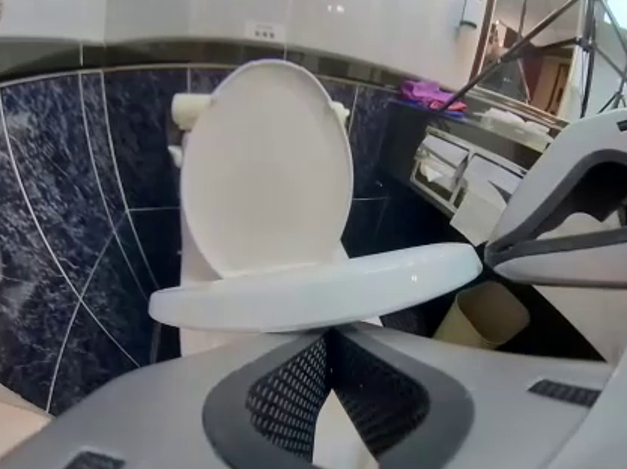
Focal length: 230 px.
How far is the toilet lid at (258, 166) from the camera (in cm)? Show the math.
Real span: about 33.5 cm
Opposite edges: (182, 178), (349, 152)
Span in the image = sqrt((349 - 182)^2 + (178 - 152)^2) = 169 px
Distance = focal length * real span / span in the image = 230 * 33.5 / 169 = 45.6 cm
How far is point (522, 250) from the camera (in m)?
0.09
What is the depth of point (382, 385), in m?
0.07
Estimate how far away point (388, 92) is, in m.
0.66
